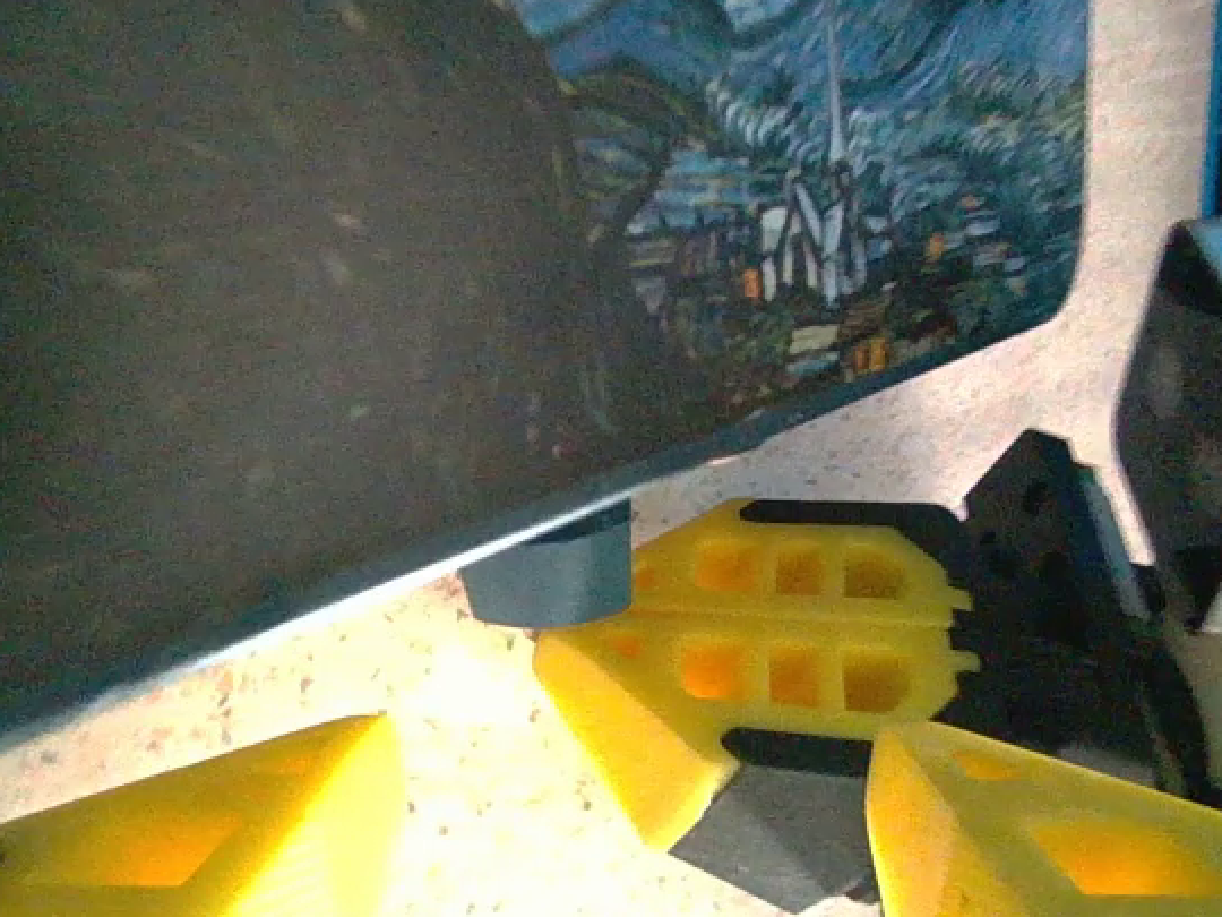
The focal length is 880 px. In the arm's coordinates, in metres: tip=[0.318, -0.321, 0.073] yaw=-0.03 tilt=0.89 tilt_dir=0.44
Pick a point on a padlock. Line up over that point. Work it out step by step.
Padlock: pixel (551, 573)
Where the gripper would land: (338, 632)
Offset right in the image ~ 0.017 m
Offset up in the image ~ 0.012 m
Image right, in the arm's axes = (cos(yaw), sin(yaw)) = (cos(-0.03), sin(-0.03)) = (1.000, -0.030)
Image up, in the arm's axes = (-sin(yaw), cos(yaw)) = (0.030, 1.000)
Move = offset right * image right + offset up * image up = 0.017 * (1.000, -0.030) + 0.012 * (0.030, 1.000) = (0.017, 0.011) m
Goal = tip + move = (0.318, -0.321) + (0.017, 0.011) = (0.335, -0.310) m
Distance to move = sqrt(0.017**2 + 0.011**2) = 0.02025 m
Lined up before moving (within 0.02 m)? 0.02025 >= 0.02, so no
